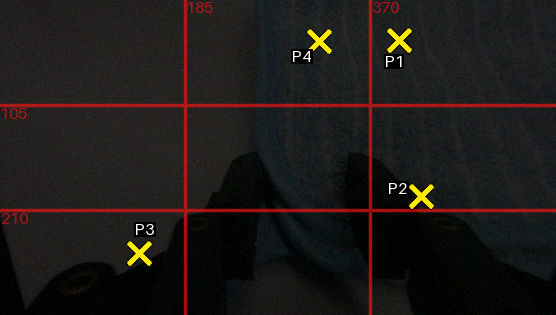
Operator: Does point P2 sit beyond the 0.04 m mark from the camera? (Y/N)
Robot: Y.
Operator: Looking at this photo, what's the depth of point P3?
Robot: 0.102 m.
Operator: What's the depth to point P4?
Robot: 0.127 m.
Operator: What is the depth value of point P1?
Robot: 0.140 m.
